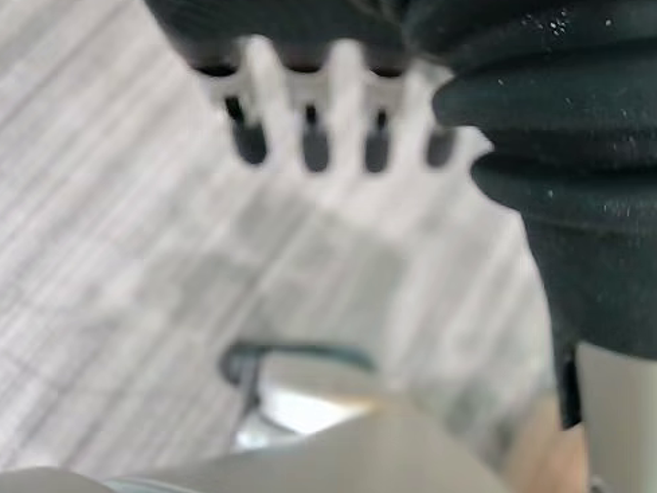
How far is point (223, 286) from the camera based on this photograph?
19.60 inches

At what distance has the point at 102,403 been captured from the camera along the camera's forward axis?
0.46 m

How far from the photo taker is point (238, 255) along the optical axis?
0.51m

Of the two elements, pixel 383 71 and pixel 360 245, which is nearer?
pixel 383 71

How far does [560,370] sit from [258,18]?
0.321 feet

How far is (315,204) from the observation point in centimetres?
53.5

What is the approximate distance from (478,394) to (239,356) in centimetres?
31.7

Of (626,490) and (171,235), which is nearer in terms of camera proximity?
(626,490)

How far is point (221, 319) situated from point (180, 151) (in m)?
0.21

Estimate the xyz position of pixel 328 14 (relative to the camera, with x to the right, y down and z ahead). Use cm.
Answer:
(0.0, -5.0, 8.8)

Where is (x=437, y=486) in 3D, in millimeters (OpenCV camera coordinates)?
(48, 106, 180)

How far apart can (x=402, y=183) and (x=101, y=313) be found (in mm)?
410

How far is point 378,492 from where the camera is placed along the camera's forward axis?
16.1cm

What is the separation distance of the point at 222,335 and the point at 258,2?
1.476ft

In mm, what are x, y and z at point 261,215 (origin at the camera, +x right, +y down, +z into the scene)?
(-86, -40, 520)

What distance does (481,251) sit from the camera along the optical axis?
57.2 centimetres

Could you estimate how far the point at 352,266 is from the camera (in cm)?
53.3

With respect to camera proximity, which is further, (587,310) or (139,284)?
(139,284)

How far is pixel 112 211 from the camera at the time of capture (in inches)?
19.11

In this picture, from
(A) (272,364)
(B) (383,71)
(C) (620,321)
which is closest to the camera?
(C) (620,321)

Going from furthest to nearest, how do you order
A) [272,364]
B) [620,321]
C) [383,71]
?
[272,364] → [383,71] → [620,321]

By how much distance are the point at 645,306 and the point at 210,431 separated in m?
0.50

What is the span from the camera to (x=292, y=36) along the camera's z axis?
0.10 meters
